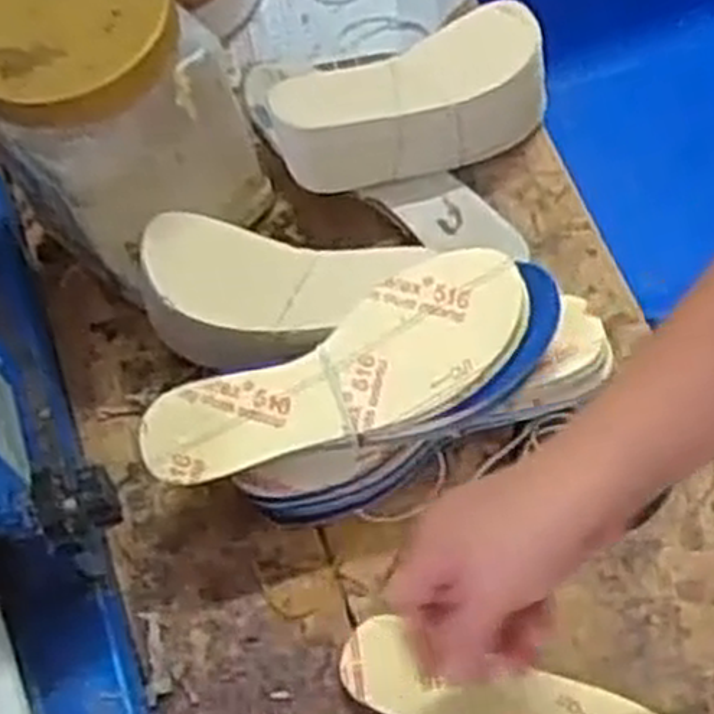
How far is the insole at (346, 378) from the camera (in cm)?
59.4
